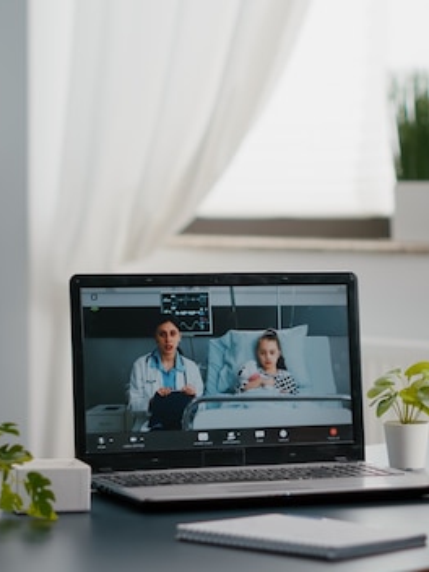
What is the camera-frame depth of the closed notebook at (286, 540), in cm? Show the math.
Opposite edges: (175, 532), (426, 543)
True size across the line of sight ≈ 26.1 cm
Size in the image = √((426 − 175)² + (543 − 532)²) = 251 px
Focal length ≈ 1580 px
Distance from the camera = focal length × true size ÷ size in the image = 1580 × 26.1 ÷ 251 = 164.3 cm
